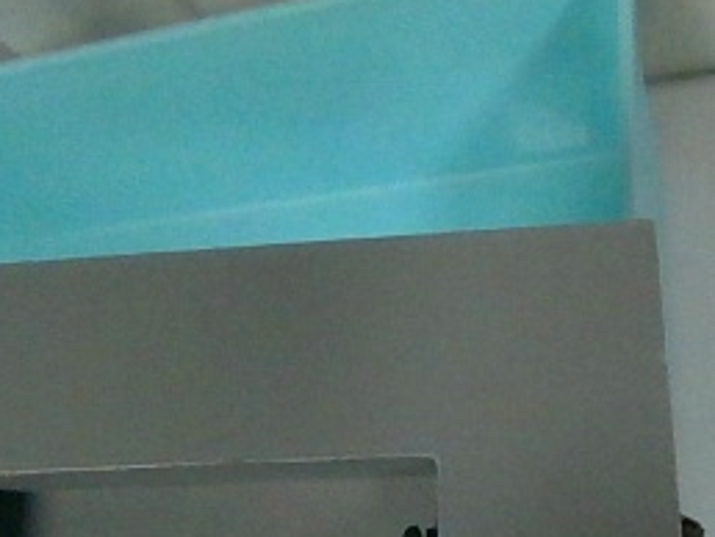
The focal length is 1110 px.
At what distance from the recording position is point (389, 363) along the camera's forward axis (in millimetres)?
95

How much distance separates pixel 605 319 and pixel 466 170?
311 mm

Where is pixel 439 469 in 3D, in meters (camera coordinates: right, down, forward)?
(0.007, 0.017, 0.092)

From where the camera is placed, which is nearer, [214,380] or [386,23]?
[214,380]

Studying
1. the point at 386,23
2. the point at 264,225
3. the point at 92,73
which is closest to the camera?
the point at 386,23

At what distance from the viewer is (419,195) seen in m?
0.41

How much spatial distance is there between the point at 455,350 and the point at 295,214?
0.34m

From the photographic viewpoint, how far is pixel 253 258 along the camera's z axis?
0.328 ft

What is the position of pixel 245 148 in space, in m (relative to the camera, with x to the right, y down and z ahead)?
(-0.040, -0.043, 0.401)

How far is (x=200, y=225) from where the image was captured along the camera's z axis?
444 millimetres

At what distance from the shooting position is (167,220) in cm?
45.2

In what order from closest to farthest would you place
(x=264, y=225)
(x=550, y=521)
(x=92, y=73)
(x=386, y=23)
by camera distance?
(x=550, y=521), (x=386, y=23), (x=92, y=73), (x=264, y=225)

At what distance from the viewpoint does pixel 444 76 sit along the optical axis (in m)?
0.35

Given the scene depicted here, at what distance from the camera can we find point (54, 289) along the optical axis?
0.10 m

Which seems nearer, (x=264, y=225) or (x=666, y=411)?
(x=666, y=411)

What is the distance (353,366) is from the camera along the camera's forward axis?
9.6 cm

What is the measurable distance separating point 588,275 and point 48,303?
0.05 metres

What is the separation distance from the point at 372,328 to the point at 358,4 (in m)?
0.24

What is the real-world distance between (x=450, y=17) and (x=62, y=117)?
0.487ft

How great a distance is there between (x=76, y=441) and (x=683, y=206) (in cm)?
30.6

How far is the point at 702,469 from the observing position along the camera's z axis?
33.2 centimetres

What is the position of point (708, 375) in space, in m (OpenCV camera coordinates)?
(0.111, 0.034, 0.343)

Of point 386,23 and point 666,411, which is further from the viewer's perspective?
point 386,23
